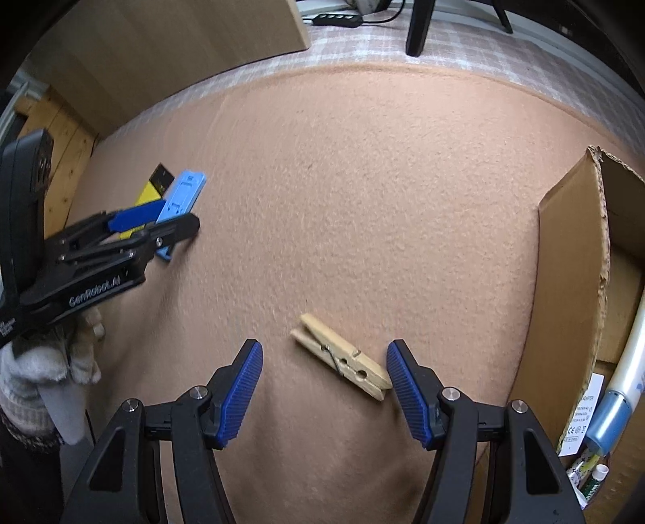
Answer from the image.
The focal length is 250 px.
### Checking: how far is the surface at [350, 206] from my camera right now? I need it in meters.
about 0.141m

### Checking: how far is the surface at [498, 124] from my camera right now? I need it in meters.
about 0.116m

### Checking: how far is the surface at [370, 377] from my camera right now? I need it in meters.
about 0.117m

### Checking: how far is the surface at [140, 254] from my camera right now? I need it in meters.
about 0.112m

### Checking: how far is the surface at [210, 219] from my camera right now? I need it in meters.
about 0.173m

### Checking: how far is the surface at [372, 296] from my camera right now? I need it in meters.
about 0.130m

